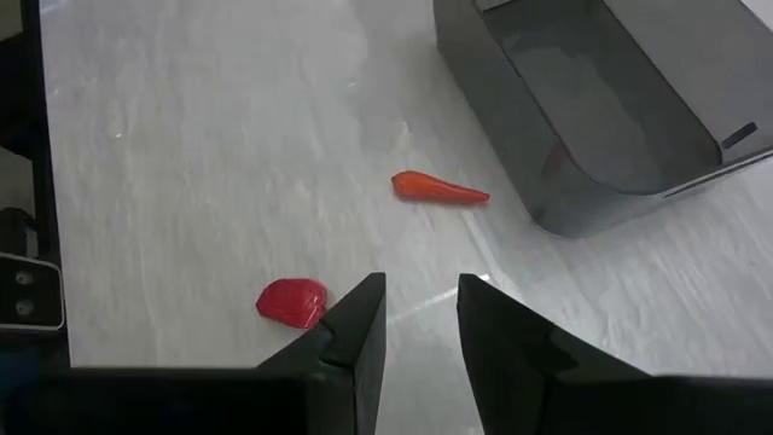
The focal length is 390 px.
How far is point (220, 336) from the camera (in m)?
0.221
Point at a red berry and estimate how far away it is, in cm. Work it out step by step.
Pixel: (291, 300)
Edges: (287, 325), (296, 278)
Span in the image = √((296 − 287)² + (325 − 278)²) = 48 px
True span ≈ 2.5 cm
Distance = focal length × true span ÷ span in the image = 390 × 2.5 ÷ 48 = 20.3 cm
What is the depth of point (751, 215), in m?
0.219
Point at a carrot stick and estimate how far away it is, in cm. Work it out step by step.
Pixel: (437, 186)
Edges: (391, 184), (484, 192)
Span in the image = √((484 − 391)² + (192 − 184)²) = 93 px
True span ≈ 5.5 cm
Distance = focal length × true span ÷ span in the image = 390 × 5.5 ÷ 93 = 23.1 cm
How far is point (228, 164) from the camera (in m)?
0.261
